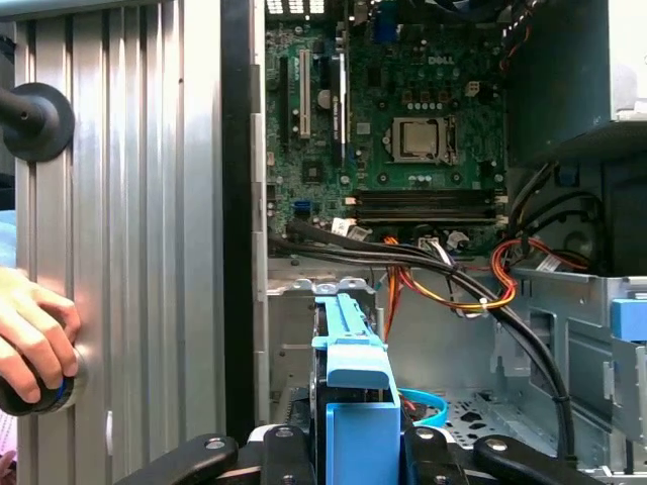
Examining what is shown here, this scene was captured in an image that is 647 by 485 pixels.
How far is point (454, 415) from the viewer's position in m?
0.378

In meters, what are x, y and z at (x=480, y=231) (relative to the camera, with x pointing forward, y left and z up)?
(0.407, -0.160, 0.016)

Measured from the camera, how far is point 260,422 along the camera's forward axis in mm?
254

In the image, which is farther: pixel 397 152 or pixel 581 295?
pixel 397 152

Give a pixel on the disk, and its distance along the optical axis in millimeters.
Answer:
(354, 388), 117 millimeters

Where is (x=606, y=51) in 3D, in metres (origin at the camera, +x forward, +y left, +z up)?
(0.270, -0.193, 0.134)

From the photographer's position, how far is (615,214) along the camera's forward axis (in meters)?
0.398

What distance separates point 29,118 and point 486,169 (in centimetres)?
45.9

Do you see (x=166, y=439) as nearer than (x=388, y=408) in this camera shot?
No

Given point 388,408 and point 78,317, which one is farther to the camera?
point 78,317

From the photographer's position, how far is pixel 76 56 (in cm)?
42.5

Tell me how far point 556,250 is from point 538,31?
0.209 meters

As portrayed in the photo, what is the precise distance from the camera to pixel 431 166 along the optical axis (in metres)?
0.406

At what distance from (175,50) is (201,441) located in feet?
1.439

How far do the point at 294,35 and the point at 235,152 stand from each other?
22.5cm

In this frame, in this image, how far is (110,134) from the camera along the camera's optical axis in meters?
0.425

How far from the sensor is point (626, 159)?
15.03 inches

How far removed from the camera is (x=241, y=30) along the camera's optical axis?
250 mm
